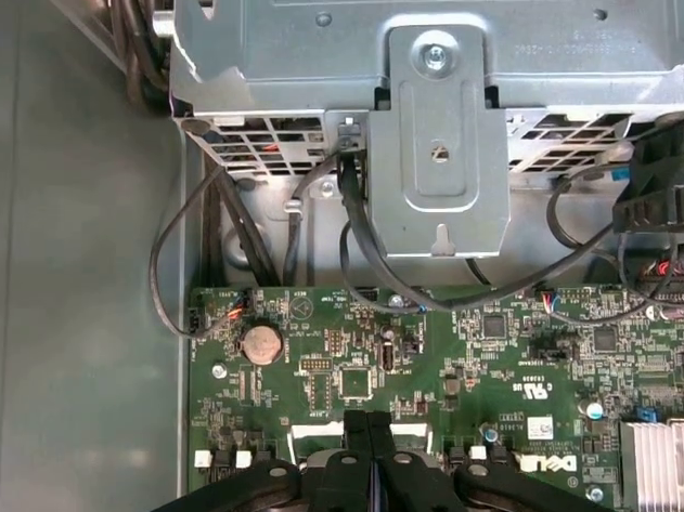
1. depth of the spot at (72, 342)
Roughly 5.4 in.
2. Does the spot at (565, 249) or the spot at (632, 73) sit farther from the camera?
The spot at (565, 249) is deeper.
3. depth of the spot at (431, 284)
The camera is 9.4 in from the spot at (431, 284).
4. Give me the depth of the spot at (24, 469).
The camera is 4.6 in from the spot at (24, 469).
